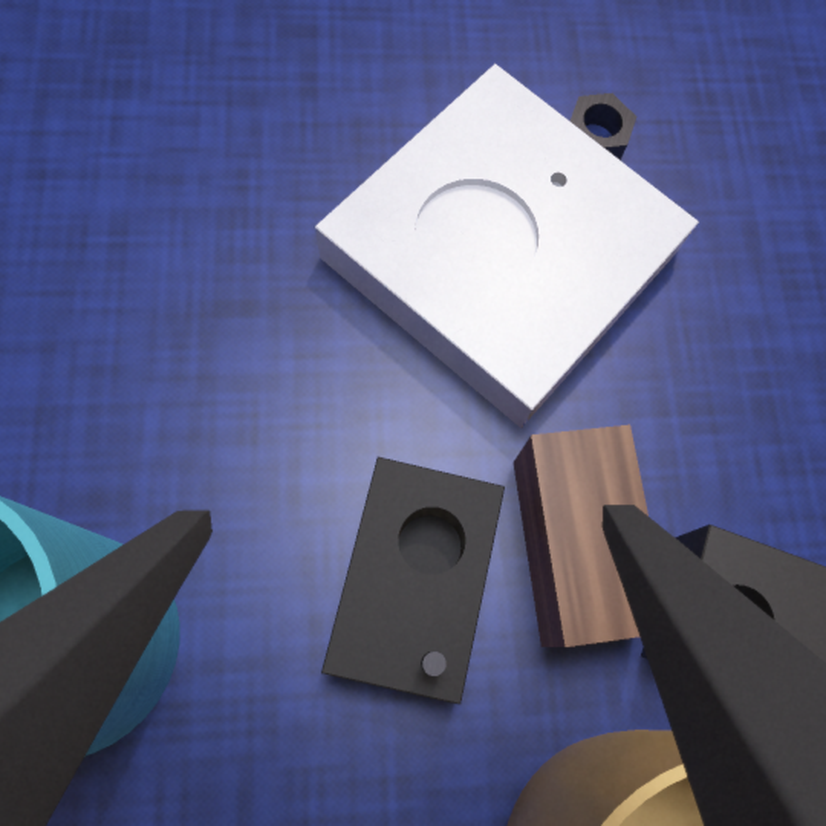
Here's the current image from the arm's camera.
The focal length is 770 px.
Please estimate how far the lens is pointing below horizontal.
73°

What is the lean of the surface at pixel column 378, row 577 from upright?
90°

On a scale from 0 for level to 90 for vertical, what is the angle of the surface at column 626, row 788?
89°

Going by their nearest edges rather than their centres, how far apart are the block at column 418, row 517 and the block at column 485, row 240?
1 in

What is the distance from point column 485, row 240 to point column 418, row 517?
4 in

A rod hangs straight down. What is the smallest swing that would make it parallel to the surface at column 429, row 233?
90°

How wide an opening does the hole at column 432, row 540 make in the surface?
1 in

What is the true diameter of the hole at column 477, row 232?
2 in

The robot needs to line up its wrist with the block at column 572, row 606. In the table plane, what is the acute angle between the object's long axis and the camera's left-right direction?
84°

